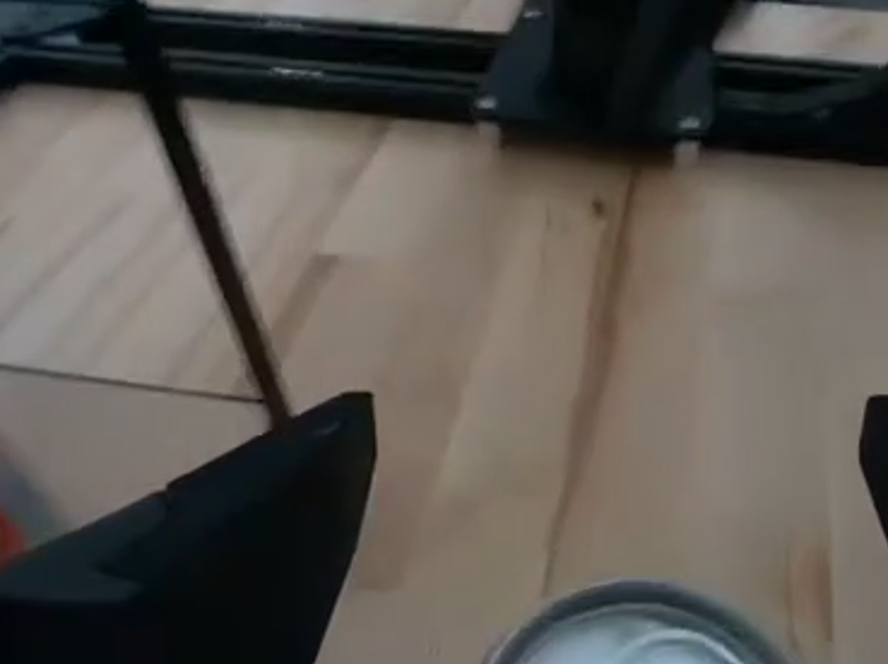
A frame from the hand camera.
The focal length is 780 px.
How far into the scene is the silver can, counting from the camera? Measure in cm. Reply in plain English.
Somewhere near 12.0 cm.

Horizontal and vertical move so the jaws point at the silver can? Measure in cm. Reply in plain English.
0.2 cm right and 3.8 cm down, roughly.

